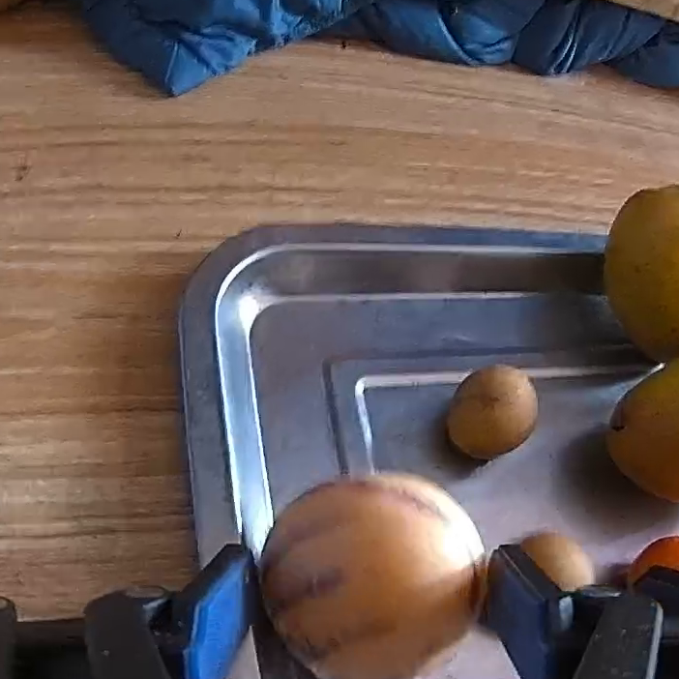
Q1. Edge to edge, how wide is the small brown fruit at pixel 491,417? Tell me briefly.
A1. Just about 0.027 m.

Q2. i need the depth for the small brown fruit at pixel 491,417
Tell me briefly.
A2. Looks like 0.208 m.

